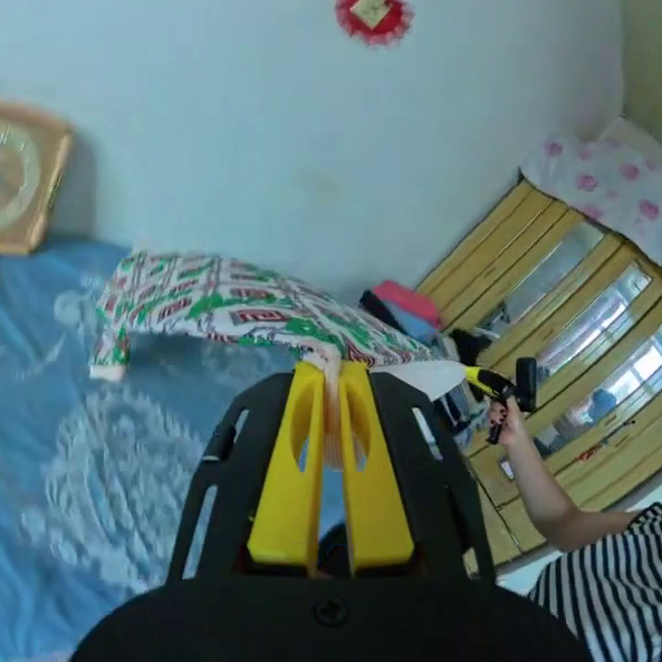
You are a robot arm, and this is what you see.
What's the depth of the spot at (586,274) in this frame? Roughly 1.226 metres.
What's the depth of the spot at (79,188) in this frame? Roughly 0.645 metres.
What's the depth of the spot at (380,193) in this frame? Roughly 1.192 metres.
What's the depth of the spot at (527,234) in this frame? Roughly 1.413 metres.
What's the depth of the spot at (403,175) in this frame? Roughly 1.169 metres.
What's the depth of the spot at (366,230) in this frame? Roughly 1.322 metres.
